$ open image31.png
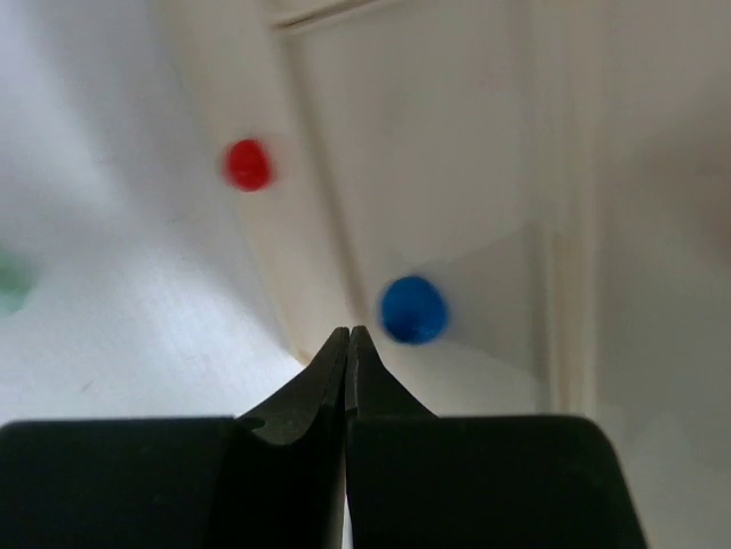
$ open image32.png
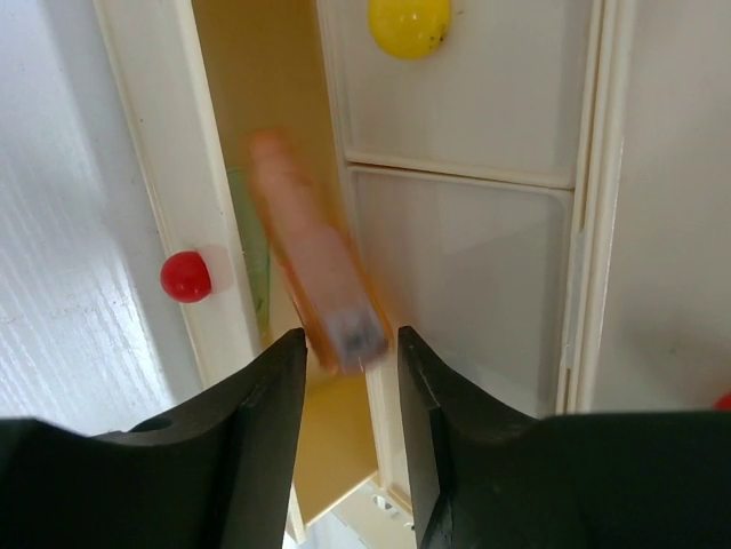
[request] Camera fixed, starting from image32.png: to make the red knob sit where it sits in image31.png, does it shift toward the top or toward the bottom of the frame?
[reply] Toward the top
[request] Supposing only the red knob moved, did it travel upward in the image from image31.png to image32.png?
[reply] No
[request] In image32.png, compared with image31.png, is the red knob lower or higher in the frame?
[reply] Lower
